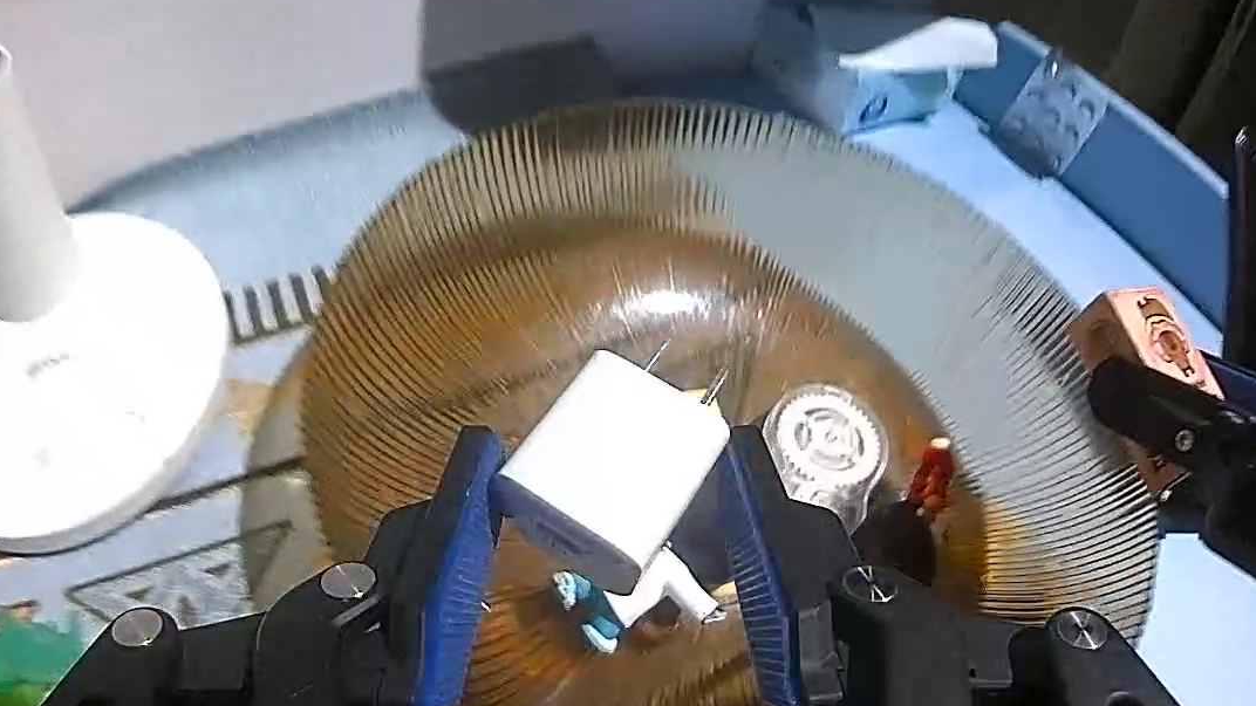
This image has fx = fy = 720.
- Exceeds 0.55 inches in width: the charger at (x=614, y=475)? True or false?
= True
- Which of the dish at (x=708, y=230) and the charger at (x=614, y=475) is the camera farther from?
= dish
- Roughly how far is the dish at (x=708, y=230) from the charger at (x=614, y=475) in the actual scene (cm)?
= 22.1
